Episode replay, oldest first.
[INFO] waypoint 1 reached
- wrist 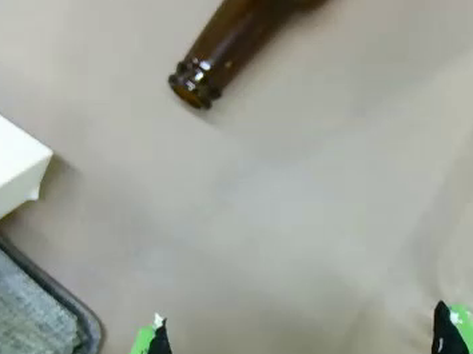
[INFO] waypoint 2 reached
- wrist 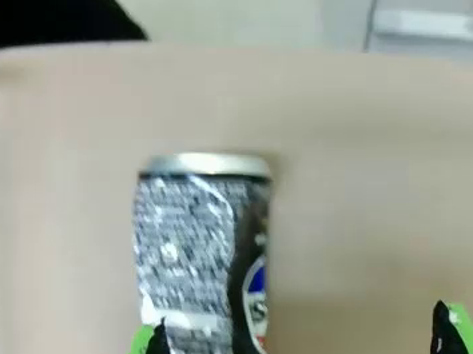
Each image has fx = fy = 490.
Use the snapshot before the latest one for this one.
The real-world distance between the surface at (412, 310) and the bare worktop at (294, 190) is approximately nine centimetres.
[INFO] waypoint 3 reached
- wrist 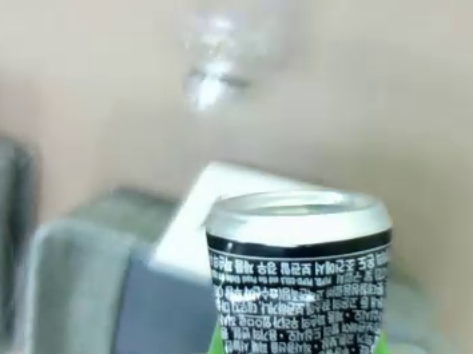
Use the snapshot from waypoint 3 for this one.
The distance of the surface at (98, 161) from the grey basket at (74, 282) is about ten centimetres.
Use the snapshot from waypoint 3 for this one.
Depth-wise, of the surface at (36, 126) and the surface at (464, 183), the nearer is the surface at (464, 183).
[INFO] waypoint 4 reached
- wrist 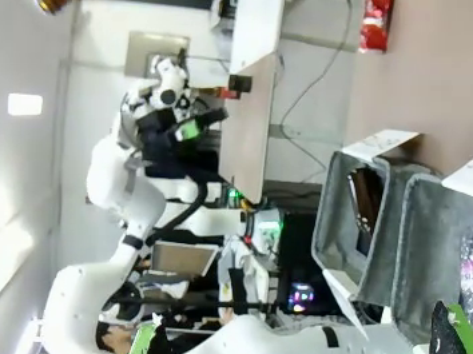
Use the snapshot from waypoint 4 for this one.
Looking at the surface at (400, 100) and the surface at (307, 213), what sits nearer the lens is the surface at (400, 100).
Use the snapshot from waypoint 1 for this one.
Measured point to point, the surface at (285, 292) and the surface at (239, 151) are eight centimetres apart.
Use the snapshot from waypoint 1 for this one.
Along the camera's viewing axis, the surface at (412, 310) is twenty-four centimetres out.
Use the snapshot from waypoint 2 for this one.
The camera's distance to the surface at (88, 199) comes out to twenty-one centimetres.
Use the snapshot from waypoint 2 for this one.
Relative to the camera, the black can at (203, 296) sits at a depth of sixteen centimetres.
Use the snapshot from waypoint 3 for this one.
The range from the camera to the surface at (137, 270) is forty-one centimetres.
